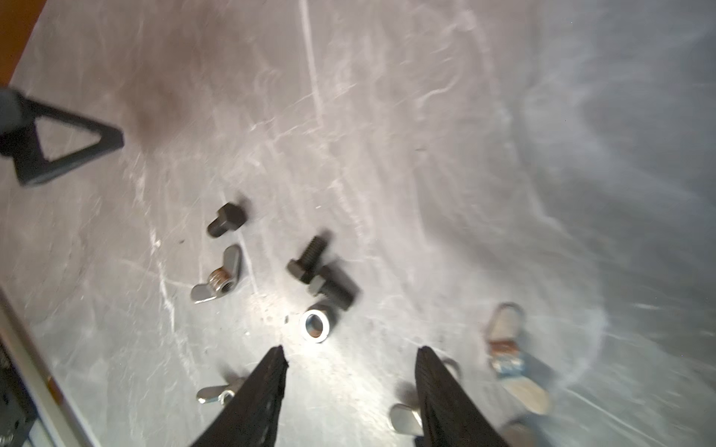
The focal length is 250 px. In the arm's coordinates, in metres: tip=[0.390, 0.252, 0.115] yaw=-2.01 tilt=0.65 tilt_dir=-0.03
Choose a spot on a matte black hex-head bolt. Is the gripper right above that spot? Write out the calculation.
Matte black hex-head bolt: at (302, 267)
Spot straight below the gripper: (386, 304)
Offset right in the picture ≈ -0.060 m
Offset up in the picture ≈ 0.026 m
Picture right, in the arm's axes = (cos(yaw), sin(yaw)) = (cos(-2.01), sin(-2.01)) = (-0.425, -0.905)
Picture up, in the arm's axes = (-sin(yaw), cos(yaw)) = (0.905, -0.425)
Move = offset right · picture right + offset up · picture up = -0.060 · (-0.425, -0.905) + 0.026 · (0.905, -0.425) = (0.049, 0.043) m
Goal = tip + move = (0.390, 0.252) + (0.049, 0.043) = (0.439, 0.295) m
Length of the move = √(0.049² + 0.043²) = 0.065 m
Lined up (within 0.02 m)? 0.065 ≥ 0.02, so no
